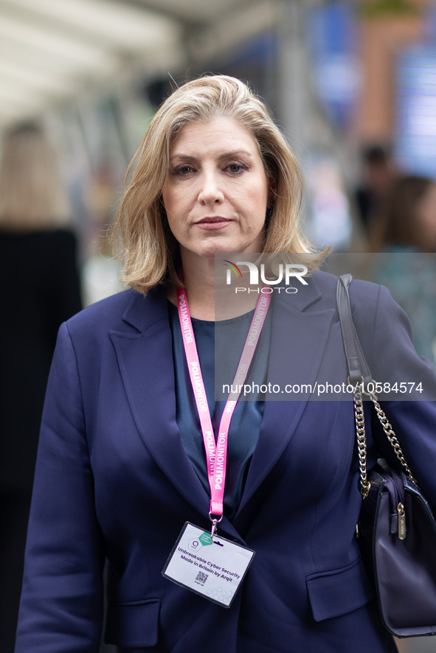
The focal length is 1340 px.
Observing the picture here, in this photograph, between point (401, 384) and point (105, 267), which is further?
point (105, 267)

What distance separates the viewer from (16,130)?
258 inches

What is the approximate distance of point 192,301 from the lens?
3.72m

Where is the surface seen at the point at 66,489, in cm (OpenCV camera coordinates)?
(-39, 42, 343)

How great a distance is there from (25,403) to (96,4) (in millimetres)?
6530

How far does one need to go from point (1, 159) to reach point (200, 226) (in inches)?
135

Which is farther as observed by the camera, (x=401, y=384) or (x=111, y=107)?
(x=111, y=107)

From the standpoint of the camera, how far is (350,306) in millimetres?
3437

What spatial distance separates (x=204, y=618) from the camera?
322 centimetres

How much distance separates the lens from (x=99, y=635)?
3477 mm

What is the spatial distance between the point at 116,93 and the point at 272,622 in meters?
15.5

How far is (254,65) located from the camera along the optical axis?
13.3 metres

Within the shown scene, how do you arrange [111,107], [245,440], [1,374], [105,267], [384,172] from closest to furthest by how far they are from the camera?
[245,440], [1,374], [384,172], [105,267], [111,107]

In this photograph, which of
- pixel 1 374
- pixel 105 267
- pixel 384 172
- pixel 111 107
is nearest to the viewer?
pixel 1 374

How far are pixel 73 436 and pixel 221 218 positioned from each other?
0.68m

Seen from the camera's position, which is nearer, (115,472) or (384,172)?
(115,472)

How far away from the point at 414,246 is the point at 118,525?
13.0 feet

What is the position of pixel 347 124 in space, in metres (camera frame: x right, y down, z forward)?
(1.83, -2.85, 18.86)

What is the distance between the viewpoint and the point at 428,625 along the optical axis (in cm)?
329

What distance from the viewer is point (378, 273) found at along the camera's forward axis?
6211mm

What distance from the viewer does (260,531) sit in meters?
3.22

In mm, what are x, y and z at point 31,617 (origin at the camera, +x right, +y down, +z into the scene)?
(-462, 723, 3312)

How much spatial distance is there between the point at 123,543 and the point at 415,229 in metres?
4.03
